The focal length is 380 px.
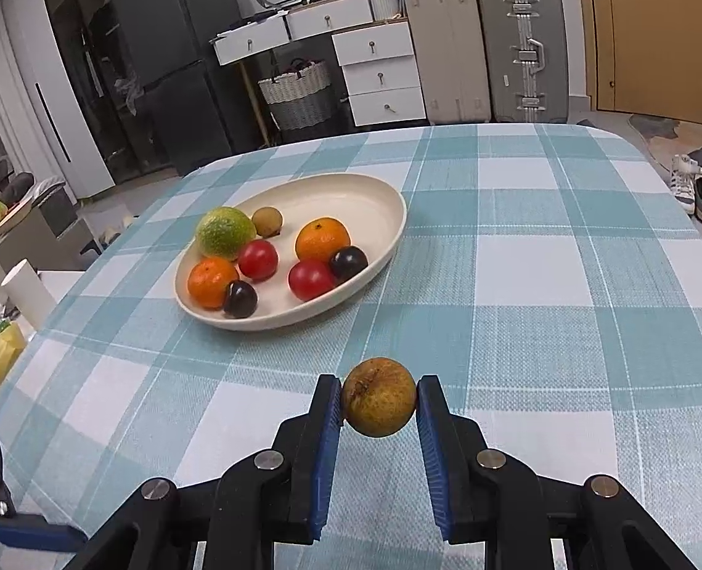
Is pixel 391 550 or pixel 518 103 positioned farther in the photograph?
pixel 518 103

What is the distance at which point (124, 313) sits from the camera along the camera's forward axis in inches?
13.12

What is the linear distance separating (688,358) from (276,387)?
25.1 cm

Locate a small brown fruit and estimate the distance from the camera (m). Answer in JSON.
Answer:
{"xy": [379, 397], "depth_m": 0.112}

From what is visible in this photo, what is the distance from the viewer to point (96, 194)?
2.876 meters

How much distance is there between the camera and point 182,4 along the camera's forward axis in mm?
1494

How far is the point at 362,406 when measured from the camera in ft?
0.369

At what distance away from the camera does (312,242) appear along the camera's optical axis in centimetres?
27.0

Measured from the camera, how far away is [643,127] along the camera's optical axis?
149.6 centimetres

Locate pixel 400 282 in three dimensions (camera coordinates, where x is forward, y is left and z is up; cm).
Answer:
(26.4, -3.5, 0.2)

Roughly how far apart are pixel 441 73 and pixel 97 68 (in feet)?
8.186

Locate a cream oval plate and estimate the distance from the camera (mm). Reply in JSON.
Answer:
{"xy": [391, 197], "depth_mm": 315}

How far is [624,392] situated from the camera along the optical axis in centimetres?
15.4

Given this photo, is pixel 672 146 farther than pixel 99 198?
No

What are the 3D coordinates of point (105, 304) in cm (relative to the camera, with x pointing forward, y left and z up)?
(36.2, 27.9, -1.9)

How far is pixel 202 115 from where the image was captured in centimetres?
197.2

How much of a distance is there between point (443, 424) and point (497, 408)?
100 mm

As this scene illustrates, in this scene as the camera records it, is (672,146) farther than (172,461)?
Yes
